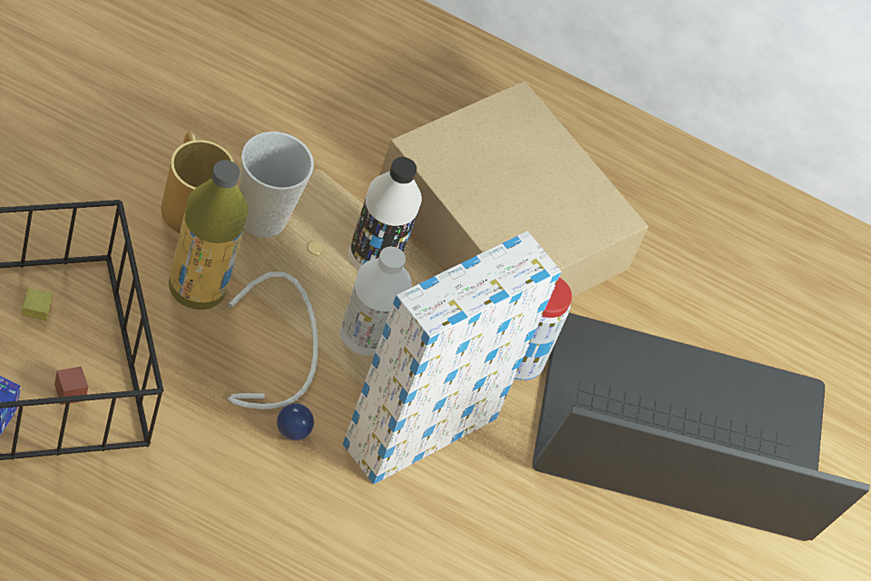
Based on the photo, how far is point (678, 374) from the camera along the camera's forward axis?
3169 millimetres

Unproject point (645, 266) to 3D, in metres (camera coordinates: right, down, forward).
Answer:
(0.262, -0.030, 3.270)

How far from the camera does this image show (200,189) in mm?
2963

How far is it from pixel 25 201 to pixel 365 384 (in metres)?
0.504

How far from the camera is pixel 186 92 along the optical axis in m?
3.271

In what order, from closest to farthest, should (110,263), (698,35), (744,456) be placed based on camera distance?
1. (744,456)
2. (110,263)
3. (698,35)

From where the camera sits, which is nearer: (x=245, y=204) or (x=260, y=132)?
(x=245, y=204)

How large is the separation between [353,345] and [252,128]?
0.342 m

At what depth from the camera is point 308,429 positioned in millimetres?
2984

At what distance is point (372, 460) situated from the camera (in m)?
2.974

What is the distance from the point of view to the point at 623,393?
313.4 centimetres

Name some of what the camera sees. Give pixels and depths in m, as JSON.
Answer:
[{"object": "bottle", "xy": [209, 240], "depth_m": 2.975}]

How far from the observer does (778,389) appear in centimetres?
318.9

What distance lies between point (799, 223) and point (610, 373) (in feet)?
1.269

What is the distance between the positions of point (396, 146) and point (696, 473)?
55.8 centimetres

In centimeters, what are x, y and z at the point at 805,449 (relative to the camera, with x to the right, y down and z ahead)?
(44.4, 19.1, 314.5)

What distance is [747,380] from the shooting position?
3186mm
